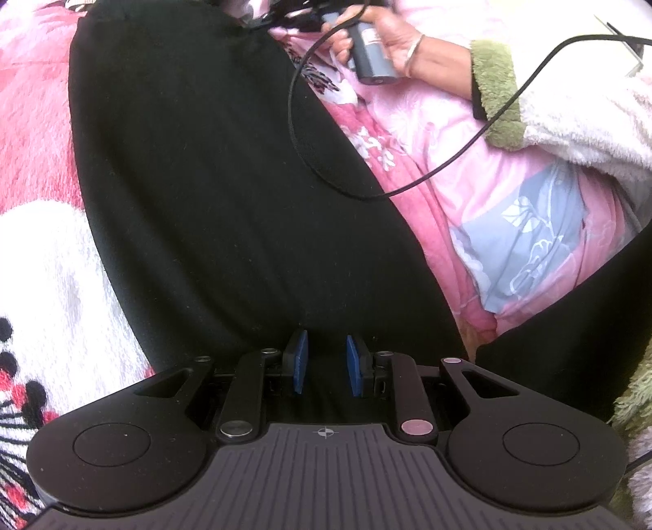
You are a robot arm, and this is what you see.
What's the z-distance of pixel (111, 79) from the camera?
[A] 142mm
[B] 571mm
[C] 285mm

A

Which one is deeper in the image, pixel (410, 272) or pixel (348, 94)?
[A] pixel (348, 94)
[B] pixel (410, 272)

A

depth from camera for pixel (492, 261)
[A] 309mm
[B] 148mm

A

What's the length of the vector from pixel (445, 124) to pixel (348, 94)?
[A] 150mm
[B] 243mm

A

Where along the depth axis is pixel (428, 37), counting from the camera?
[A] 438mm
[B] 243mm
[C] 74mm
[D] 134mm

B

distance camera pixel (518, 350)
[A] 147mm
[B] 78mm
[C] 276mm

C

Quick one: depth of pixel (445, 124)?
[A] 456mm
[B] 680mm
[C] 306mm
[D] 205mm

C

